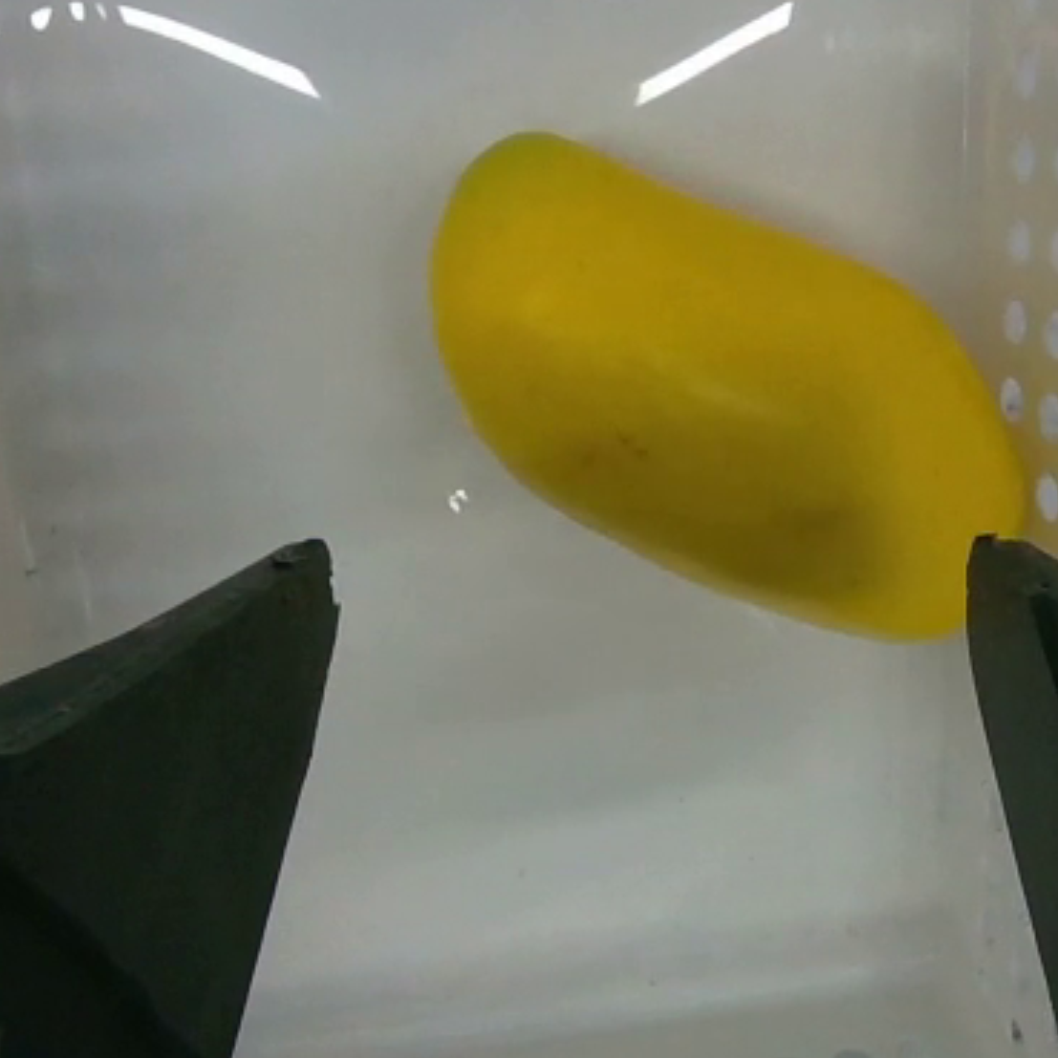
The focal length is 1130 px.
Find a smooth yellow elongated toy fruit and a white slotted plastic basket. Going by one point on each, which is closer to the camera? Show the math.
Smooth yellow elongated toy fruit: pixel (706, 385), depth ≈ 17.2 cm
White slotted plastic basket: pixel (159, 15), depth ≈ 19.6 cm
Depths: 17.2 < 19.6
Closer: smooth yellow elongated toy fruit
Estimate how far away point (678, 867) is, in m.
0.252
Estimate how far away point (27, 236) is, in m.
0.201
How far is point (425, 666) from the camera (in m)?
0.231
